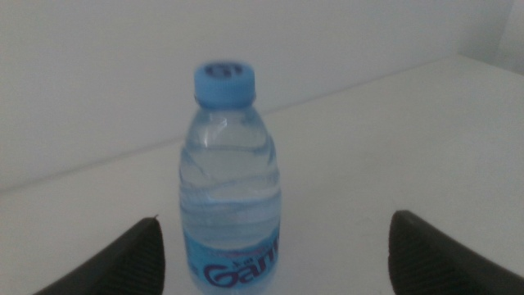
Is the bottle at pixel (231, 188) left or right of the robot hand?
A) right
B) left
B) left

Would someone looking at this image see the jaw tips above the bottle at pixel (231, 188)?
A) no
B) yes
A) no

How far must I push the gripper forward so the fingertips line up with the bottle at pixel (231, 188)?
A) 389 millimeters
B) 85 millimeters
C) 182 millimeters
B) 85 millimeters

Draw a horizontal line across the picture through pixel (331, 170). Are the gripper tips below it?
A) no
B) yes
B) yes

